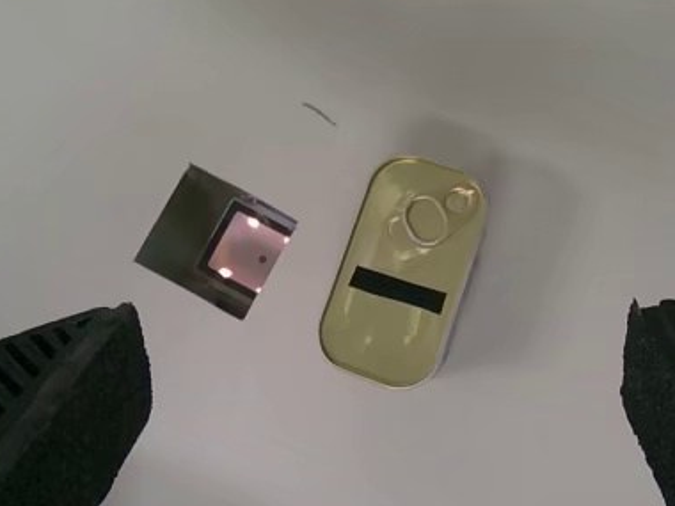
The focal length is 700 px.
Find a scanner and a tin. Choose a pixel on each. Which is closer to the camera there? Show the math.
Scanner: pixel (224, 245), depth ≈ 36.5 cm
Tin: pixel (404, 253), depth ≈ 30.3 cm
Compare the depths: 30.3 < 36.5
Closer to the camera: tin
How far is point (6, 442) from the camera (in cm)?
7.9
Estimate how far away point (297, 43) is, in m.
0.377
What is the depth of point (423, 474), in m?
0.336
